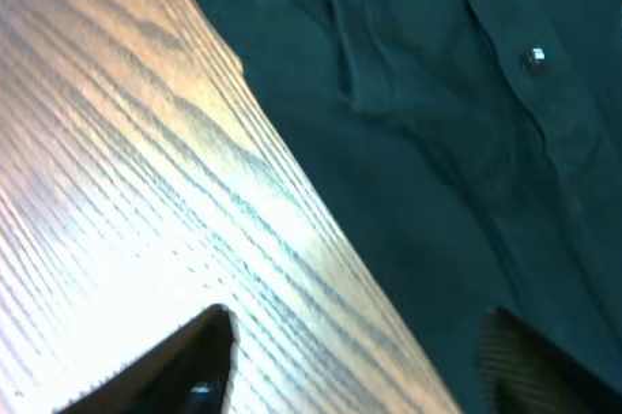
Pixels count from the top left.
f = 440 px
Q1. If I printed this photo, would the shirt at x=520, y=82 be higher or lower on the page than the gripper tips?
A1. higher

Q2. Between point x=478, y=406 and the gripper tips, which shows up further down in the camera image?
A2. point x=478, y=406

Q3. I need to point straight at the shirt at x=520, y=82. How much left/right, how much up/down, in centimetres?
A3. right 7.2 cm; up 2.5 cm

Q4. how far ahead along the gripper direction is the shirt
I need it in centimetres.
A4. 12.0 cm

